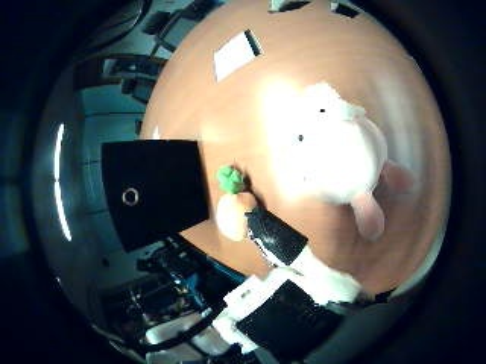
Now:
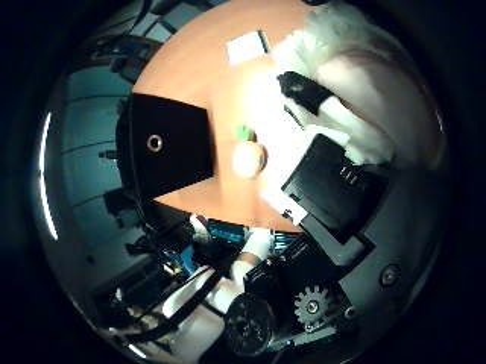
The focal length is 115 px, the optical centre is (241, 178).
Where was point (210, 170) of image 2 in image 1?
[205, 212]
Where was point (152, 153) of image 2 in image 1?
[129, 207]
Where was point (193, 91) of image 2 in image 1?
[185, 119]
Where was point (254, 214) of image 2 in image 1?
[253, 267]
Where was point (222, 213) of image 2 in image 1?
[221, 255]
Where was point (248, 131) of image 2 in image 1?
[234, 178]
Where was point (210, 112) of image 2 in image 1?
[200, 145]
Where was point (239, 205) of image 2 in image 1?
[236, 254]
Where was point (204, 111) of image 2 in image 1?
[194, 144]
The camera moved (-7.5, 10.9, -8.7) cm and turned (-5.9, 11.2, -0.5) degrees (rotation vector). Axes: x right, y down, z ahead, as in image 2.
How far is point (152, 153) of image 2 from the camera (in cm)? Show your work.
Match in image 1: (129, 207)
Lens distortion: too large to triangulate
Depth by eye ~ 22.8 cm
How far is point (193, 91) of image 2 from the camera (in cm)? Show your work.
Match in image 1: (185, 119)
Lens distortion: too large to triangulate
Depth by eye ~ 40.1 cm
